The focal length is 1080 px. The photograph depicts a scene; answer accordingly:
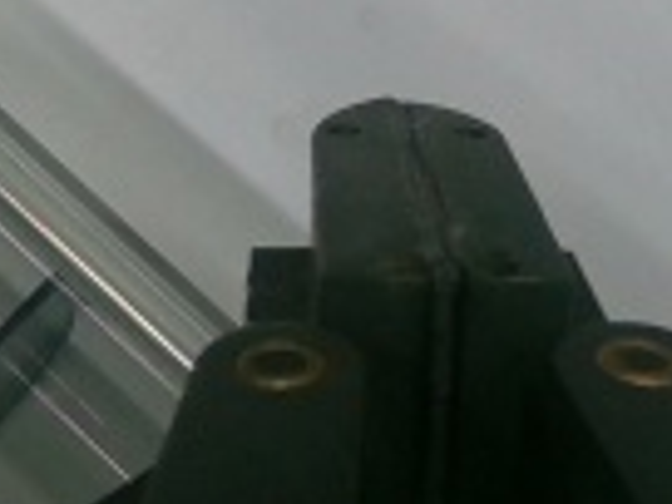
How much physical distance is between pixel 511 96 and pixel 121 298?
6.2 centimetres

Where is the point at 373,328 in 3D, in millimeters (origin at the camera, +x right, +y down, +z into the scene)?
(3, 5, 81)

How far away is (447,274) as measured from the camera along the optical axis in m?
0.081

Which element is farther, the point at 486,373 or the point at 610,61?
the point at 610,61

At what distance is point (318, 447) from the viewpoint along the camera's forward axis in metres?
0.065

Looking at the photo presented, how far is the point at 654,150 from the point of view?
0.154m

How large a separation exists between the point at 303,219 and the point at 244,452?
0.085 m

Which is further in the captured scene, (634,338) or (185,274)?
(185,274)

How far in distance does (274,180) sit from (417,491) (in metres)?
0.073

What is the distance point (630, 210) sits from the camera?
152 mm

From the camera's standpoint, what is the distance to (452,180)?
0.307ft

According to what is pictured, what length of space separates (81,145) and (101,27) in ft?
0.060

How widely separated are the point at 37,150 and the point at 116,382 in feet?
0.112

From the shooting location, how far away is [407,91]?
0.505 feet

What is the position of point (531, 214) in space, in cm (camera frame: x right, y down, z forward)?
(1.6, -0.3, 8.8)

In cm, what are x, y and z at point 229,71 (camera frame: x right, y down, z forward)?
(-1.5, -2.6, 15.3)

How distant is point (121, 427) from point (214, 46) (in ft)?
0.179

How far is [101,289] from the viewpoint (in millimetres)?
144

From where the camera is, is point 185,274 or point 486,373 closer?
point 486,373

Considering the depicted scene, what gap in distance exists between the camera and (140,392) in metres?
0.142

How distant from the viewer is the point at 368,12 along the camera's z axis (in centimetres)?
15.6
